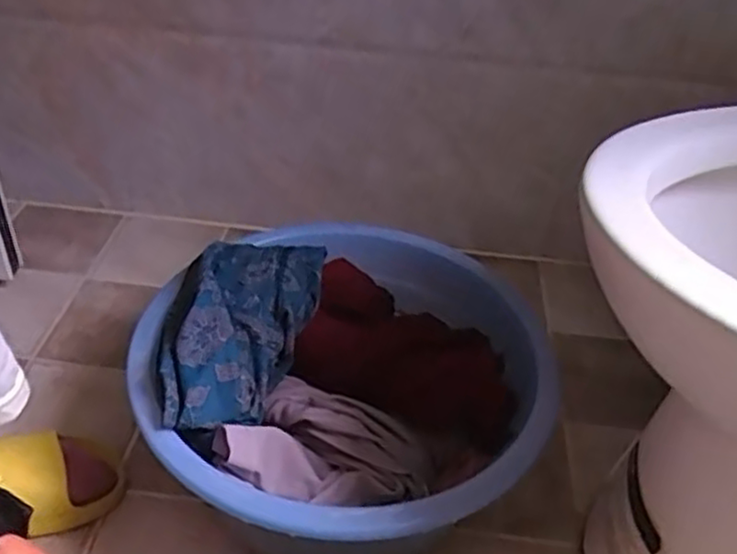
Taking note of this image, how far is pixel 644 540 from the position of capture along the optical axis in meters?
0.567

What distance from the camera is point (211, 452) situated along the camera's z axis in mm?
537

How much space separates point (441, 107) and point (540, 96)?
0.125 meters

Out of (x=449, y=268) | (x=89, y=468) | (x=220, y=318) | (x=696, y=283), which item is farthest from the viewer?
(x=449, y=268)

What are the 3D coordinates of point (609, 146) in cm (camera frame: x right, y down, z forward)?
(15.8, -8.5, 46.9)

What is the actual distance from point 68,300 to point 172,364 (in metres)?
0.398

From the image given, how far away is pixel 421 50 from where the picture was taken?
0.871 m

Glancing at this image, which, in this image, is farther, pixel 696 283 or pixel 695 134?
pixel 695 134

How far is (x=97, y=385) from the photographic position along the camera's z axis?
0.795m

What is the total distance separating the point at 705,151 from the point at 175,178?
0.721 m

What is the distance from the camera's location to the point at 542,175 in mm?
956

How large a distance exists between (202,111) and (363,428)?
0.546 metres

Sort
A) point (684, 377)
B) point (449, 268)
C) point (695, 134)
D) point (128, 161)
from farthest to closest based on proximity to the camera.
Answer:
point (128, 161)
point (449, 268)
point (695, 134)
point (684, 377)

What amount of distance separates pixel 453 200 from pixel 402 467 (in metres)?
0.503

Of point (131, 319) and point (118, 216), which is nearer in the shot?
point (131, 319)

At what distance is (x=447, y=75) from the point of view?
2.935 ft

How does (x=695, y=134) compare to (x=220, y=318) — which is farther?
(x=220, y=318)

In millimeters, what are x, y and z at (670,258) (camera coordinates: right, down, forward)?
(159, -10, 376)

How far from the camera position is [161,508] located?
67.8 centimetres

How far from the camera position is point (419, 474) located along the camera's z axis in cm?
58.0

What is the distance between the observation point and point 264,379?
0.593 m

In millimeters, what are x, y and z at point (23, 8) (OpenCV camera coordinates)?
(-428, -332, 887)

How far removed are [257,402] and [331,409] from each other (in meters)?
0.061
